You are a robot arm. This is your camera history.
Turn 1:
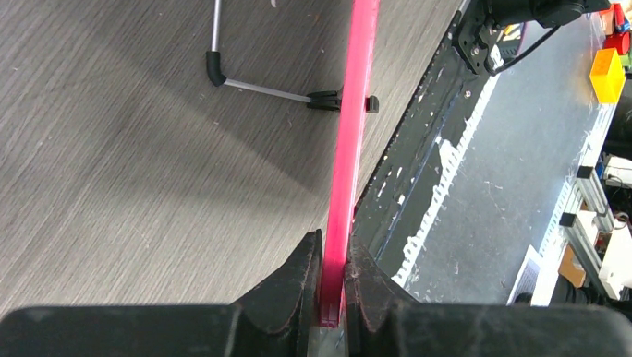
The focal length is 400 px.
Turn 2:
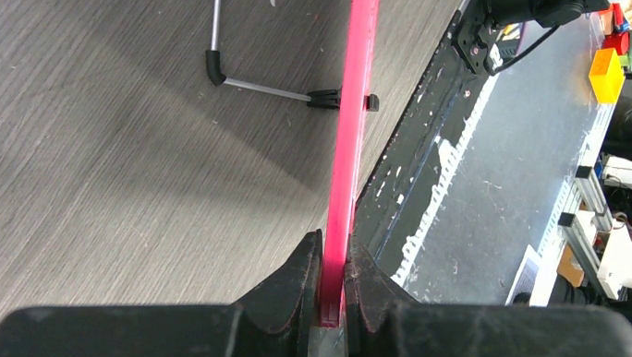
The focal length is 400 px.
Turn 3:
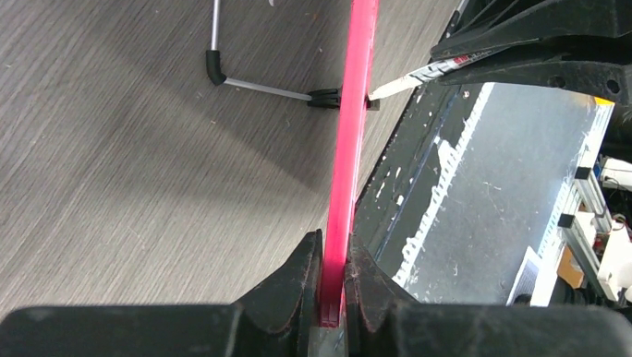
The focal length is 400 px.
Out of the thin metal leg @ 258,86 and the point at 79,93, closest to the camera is the point at 79,93.
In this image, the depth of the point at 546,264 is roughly 0.760 m.
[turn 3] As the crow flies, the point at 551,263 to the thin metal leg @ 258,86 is 0.723 m.
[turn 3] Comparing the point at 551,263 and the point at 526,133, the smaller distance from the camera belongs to the point at 526,133.
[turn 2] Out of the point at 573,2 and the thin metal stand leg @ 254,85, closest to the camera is the thin metal stand leg @ 254,85.
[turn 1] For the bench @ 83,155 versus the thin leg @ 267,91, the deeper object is the thin leg.
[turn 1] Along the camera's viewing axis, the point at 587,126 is 0.817 m out.
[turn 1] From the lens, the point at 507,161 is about 0.616 m away.
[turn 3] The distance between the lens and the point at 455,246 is 0.548 m.
